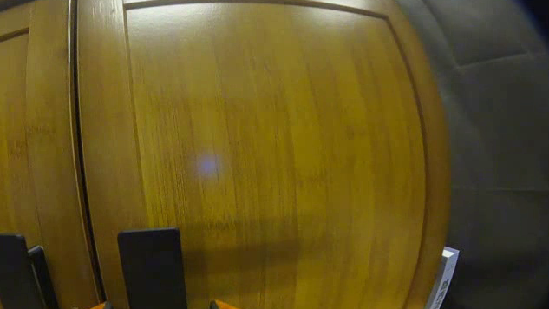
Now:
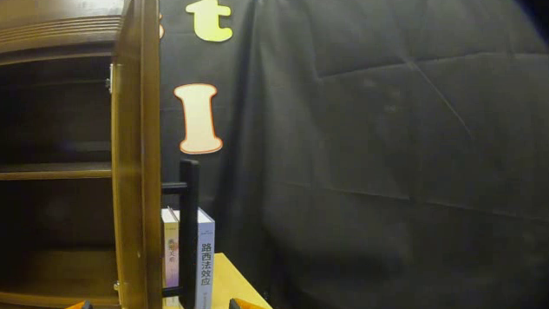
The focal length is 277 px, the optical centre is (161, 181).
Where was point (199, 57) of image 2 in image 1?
hidden
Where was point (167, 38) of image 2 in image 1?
hidden
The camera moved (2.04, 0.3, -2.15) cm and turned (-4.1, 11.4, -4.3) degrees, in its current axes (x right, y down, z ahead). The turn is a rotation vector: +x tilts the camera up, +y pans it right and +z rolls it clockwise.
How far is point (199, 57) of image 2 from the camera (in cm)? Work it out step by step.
In image 1: hidden, so can't triangulate
Estimated depth ~ 108.8 cm
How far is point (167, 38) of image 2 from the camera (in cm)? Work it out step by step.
In image 1: hidden, so can't triangulate
Estimated depth ~ 108.2 cm
